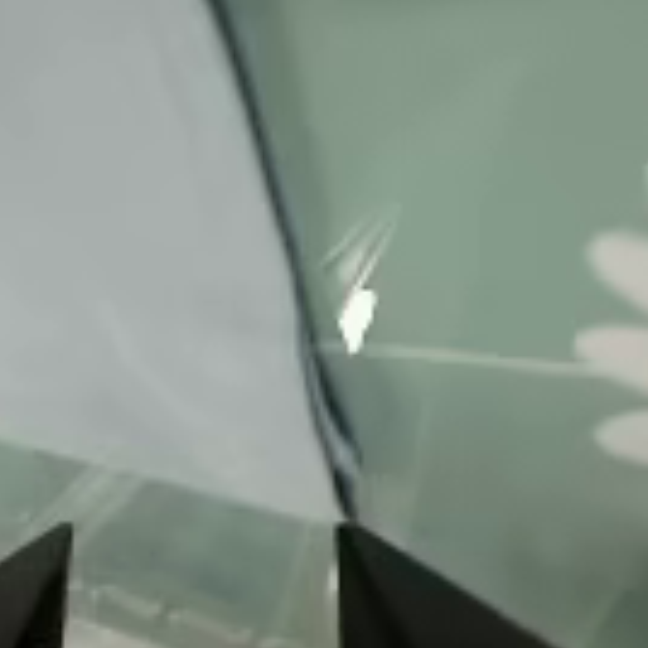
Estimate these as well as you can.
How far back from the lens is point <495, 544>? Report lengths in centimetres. Somewhere near 26.4 centimetres.
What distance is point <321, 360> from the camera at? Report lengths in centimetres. Estimated at 25.0 centimetres.
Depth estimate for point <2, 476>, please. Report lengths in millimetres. Somewhere near 361 millimetres.
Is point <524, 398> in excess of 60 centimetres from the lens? nope
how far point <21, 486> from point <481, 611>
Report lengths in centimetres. It comes to 23.6 centimetres.
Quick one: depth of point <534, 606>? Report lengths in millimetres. It's roughly 274 millimetres from the lens.
